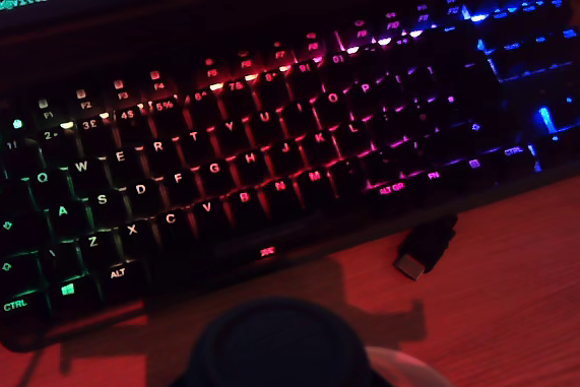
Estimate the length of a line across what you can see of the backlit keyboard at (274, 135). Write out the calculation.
Actual size ~ 12.4 cm
Edges: (247, 34), (307, 257)
Apparent size = sqrt((307 - 247)**2 + (257 - 34)**2) = 231 px
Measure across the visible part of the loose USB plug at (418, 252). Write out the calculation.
Actual size ~ 4.2 cm
Edges: (403, 273), (447, 216)
Apparent size = sqrt((447 - 403)**2 + (273 - 216)**2) = 72 px
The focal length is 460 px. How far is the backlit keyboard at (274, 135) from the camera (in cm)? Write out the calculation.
Distance from the camera = focal length * actual size / apparent size = 460 * 12.4 / 231 = 24.7 cm
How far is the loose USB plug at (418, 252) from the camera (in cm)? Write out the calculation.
Distance from the camera = focal length * actual size / apparent size = 460 * 4.2 / 72 = 26.8 cm
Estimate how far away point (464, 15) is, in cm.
26.1
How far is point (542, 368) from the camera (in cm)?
24.1
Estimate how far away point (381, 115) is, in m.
0.245
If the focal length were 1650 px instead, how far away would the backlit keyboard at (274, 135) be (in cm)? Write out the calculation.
Distance from the camera = focal length * actual size / apparent size = 1650 * 12.4 / 231 = 88.6 cm
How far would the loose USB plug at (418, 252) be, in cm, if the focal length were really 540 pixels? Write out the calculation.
Distance from the camera = focal length * actual size / apparent size = 540 * 4.2 / 72 = 31.5 cm
